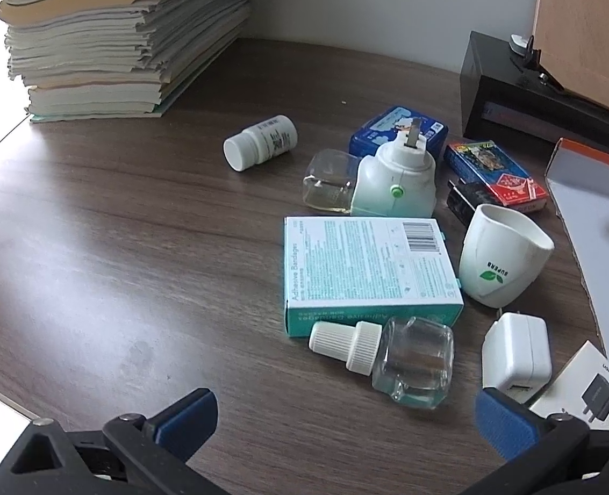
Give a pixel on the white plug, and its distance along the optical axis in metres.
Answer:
(515, 361), 0.177 metres

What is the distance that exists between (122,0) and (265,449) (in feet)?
1.274

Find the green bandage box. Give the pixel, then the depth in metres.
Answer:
[367, 270], 0.226 metres

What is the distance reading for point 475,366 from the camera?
0.710 ft

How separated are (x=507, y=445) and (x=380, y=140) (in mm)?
265

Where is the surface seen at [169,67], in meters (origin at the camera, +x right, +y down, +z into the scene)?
(-0.144, -0.190, 0.375)

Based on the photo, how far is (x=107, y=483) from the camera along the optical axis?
0.197 ft

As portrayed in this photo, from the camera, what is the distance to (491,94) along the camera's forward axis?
1.146 ft

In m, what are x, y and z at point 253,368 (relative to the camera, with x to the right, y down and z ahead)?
(-0.029, 0.066, 0.215)

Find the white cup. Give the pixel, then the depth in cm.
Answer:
[502, 262], 21.5 cm

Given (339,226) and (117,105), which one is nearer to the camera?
(339,226)

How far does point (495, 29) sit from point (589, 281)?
404 millimetres

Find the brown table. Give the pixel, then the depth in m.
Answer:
(80,267), 0.263 m

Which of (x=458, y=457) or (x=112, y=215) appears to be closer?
(x=458, y=457)

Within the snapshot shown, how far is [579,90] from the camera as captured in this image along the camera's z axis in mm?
326

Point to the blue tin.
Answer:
(397, 130)

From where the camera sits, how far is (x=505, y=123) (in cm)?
41.8

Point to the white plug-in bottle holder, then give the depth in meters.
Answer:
[394,181], 0.260 meters

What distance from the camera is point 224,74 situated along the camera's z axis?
1.561ft

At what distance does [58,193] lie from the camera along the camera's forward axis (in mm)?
322

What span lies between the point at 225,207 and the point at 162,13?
218 millimetres

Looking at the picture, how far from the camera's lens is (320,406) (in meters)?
0.200

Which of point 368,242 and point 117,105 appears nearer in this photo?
point 368,242
